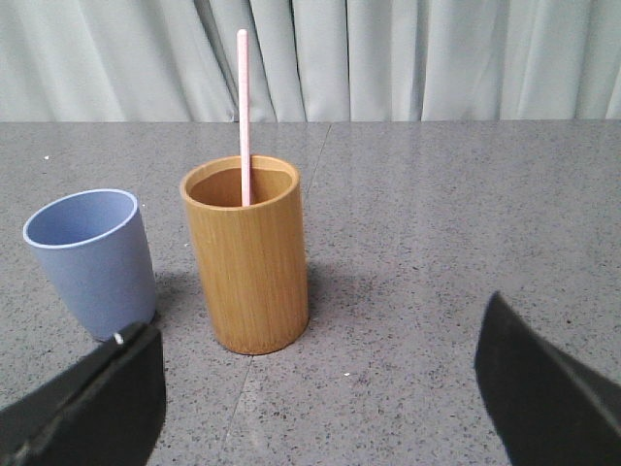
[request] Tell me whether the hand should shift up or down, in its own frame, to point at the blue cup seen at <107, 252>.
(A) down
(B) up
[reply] (A)
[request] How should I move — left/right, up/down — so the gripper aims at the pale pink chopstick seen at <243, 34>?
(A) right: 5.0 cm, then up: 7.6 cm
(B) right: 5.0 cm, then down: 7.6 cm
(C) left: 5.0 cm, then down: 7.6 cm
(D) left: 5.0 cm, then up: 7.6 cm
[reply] (D)
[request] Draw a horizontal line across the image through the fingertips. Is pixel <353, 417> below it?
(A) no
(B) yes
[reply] (B)
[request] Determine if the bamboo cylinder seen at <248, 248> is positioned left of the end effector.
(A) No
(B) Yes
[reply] (B)
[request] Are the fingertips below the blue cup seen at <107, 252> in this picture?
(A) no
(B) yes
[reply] (B)
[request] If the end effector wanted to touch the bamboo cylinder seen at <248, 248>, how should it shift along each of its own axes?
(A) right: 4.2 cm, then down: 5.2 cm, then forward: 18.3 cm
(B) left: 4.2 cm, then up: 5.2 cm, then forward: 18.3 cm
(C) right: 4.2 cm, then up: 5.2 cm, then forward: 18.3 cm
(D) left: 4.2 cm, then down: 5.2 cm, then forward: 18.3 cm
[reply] (D)
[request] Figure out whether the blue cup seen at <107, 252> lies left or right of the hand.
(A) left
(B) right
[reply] (A)
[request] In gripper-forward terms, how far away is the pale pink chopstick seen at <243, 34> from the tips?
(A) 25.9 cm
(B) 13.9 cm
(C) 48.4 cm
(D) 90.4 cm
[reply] (A)
